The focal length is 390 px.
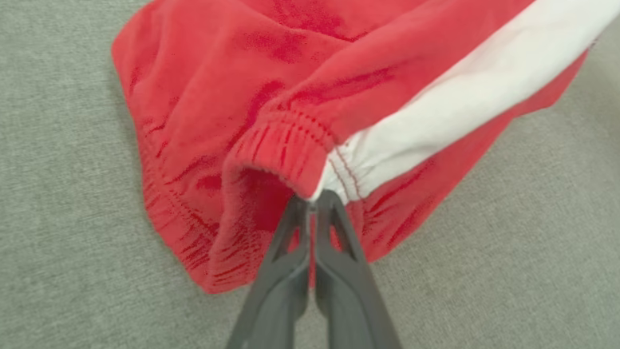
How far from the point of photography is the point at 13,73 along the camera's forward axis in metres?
0.164

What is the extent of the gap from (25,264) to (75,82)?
8.1cm

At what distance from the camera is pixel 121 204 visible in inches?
5.99

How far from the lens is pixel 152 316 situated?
0.140 meters

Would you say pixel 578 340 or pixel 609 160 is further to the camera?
pixel 609 160

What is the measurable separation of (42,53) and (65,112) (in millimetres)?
35

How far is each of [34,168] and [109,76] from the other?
5.3cm

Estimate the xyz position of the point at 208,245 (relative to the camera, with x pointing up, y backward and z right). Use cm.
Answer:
(-2.7, -14.9, -3.8)

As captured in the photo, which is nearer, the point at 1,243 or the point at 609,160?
the point at 1,243

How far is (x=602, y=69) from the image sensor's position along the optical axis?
0.347m

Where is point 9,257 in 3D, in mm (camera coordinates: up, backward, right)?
(-29, -133, -104)

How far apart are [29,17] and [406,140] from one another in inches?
7.32

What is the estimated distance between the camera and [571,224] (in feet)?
0.788

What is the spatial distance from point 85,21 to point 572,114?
32.8 centimetres

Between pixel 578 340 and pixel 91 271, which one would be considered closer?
pixel 91 271

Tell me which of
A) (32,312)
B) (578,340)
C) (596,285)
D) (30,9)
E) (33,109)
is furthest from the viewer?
(596,285)

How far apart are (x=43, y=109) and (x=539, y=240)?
0.260m

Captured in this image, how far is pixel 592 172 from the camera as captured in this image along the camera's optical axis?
0.270m

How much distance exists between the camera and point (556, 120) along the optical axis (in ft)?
0.915

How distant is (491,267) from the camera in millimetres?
204

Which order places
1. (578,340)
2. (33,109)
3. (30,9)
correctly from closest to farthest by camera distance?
1. (33,109)
2. (30,9)
3. (578,340)

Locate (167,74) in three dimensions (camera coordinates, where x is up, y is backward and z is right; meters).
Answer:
(0.040, -0.155, -0.057)

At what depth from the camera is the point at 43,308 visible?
130mm
